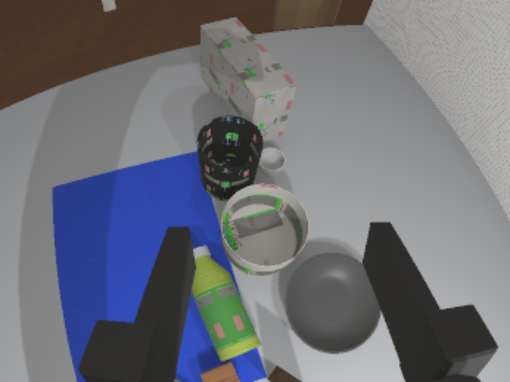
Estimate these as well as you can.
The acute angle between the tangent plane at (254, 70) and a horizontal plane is 0°.
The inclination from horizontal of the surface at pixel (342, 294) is 2°.
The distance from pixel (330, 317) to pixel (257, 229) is 17.5 centimeters.
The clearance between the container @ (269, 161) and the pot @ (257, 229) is 5.2 centimeters.
